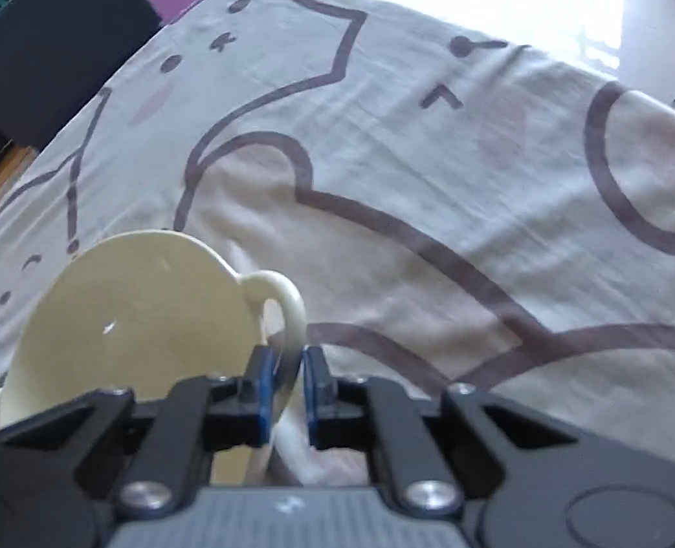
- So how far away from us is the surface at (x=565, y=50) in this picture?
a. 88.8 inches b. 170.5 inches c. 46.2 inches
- c
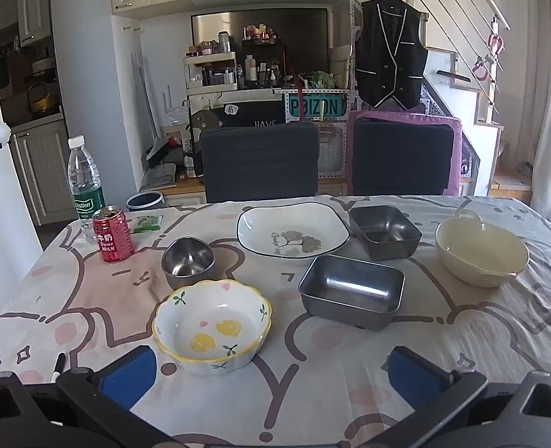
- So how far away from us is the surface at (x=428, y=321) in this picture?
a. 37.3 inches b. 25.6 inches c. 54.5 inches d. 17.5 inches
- d
